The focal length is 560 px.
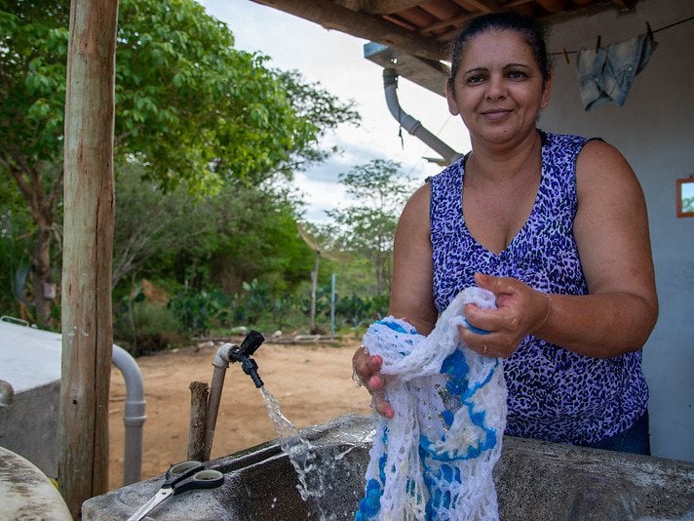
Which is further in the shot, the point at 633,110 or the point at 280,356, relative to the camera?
the point at 280,356

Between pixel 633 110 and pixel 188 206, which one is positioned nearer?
pixel 633 110

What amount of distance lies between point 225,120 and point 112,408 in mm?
3966

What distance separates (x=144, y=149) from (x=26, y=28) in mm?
2092

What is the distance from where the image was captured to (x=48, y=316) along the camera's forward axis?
27.3ft

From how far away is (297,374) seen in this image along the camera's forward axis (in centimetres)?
824

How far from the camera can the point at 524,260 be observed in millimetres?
1419

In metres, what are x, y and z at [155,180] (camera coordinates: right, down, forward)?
(-3.00, -1.26, 8.85)

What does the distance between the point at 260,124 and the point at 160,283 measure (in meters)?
7.46

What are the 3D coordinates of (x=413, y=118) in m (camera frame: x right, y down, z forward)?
(0.57, -1.22, 4.79)

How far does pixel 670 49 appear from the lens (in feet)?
11.7

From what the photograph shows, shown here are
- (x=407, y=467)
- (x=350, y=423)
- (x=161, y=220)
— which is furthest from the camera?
(x=161, y=220)

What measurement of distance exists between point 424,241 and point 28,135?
6.76 meters

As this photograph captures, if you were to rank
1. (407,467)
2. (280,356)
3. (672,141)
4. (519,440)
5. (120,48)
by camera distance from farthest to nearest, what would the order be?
(280,356), (120,48), (672,141), (519,440), (407,467)

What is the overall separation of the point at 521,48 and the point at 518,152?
27 cm

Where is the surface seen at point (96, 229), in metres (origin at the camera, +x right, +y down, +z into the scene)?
(-0.98, -0.12, 2.22)

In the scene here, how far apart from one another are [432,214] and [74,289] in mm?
1450

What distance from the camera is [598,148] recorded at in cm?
143

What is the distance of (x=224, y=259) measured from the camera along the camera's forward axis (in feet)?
52.3

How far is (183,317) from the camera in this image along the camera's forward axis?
11009 millimetres

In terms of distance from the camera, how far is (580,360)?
4.57ft

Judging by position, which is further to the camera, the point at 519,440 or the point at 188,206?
the point at 188,206

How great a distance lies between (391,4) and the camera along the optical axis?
3328 mm
